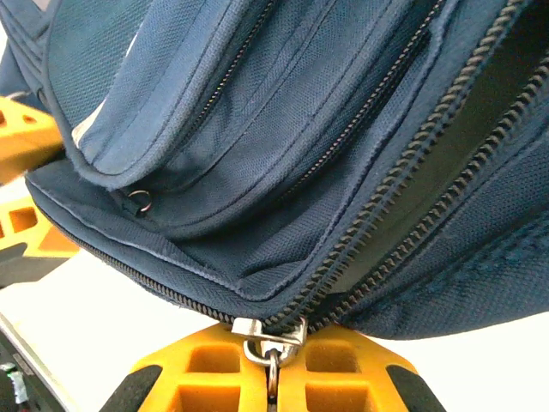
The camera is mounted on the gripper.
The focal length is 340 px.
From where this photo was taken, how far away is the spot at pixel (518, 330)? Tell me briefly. Estimated at 15.3cm.
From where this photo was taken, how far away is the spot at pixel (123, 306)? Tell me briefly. Around 31.1cm.
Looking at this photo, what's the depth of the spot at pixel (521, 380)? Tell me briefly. Roughly 15.3cm.
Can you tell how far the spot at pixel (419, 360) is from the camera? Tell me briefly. The spot at pixel (419, 360) sits about 17.5cm away.
